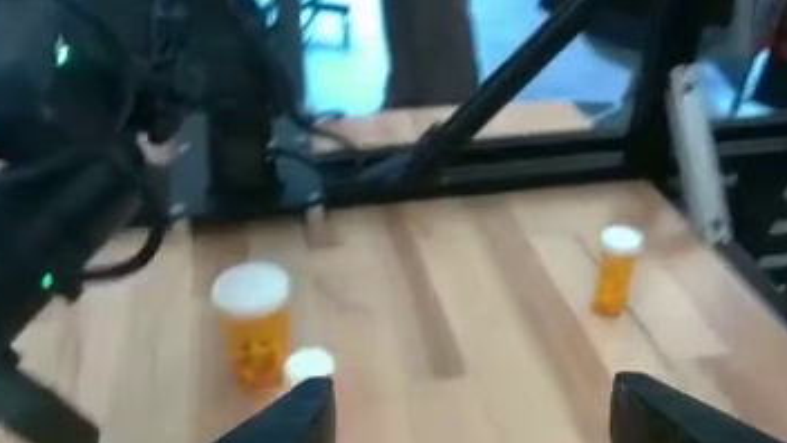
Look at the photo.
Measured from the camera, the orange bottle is 41.6 centimeters away.
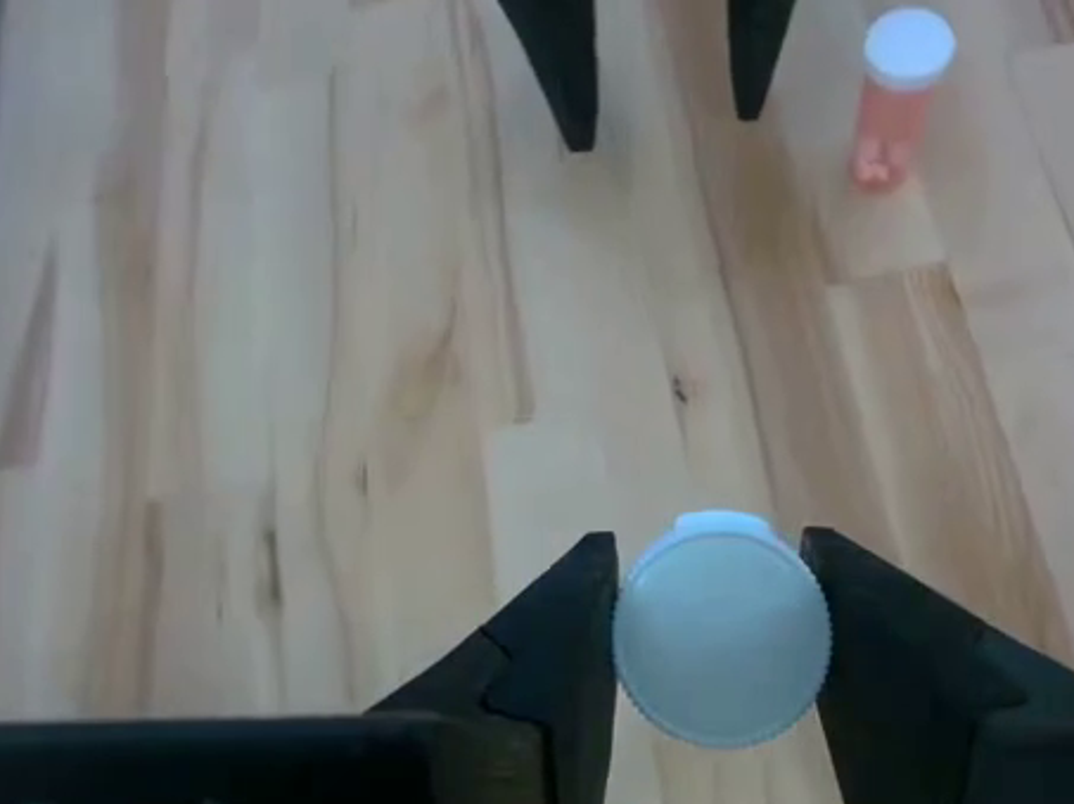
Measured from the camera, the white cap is 9.1 centimeters away.
